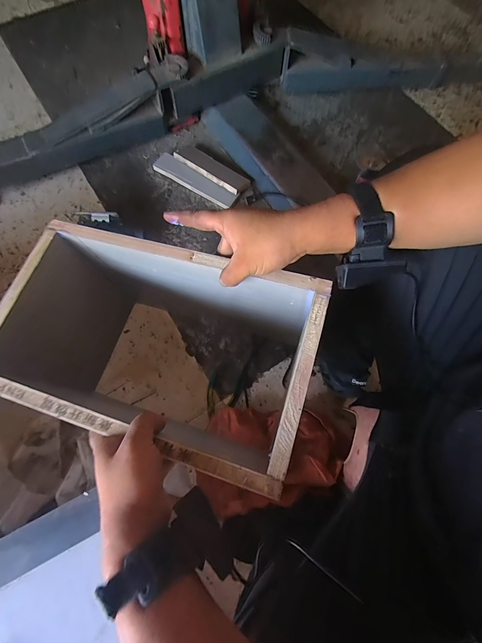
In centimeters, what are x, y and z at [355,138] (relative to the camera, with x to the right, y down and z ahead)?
(38.3, -61.3, 99.8)

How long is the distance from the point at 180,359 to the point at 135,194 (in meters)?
0.537

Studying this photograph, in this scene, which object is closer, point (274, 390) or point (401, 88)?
point (274, 390)

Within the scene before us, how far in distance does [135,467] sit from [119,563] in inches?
2.59

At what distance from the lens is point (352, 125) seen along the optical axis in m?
1.000

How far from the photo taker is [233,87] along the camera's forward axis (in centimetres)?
94.9

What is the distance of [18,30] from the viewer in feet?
3.604

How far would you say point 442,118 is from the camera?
103.1 centimetres

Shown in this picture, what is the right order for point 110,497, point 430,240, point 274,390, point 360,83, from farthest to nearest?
point 360,83 > point 274,390 > point 430,240 > point 110,497

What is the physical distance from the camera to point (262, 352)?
775 mm

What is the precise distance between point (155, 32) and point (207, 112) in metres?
0.225

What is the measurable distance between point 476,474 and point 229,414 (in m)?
0.480

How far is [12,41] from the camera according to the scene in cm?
107.5

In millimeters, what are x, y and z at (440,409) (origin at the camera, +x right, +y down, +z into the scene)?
(217, 95, 324)

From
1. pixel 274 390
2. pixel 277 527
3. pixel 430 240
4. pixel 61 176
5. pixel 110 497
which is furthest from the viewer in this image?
pixel 61 176

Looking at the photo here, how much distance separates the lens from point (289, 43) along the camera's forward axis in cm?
91.5

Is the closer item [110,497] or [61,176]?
[110,497]

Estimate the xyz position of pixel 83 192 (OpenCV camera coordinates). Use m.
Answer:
(-0.483, -0.396, 0.915)

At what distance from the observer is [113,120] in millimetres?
859

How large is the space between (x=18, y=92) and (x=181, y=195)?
0.703 meters

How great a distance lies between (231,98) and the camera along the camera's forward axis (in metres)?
0.955

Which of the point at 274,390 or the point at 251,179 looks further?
the point at 251,179

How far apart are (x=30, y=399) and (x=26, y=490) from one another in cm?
40.2
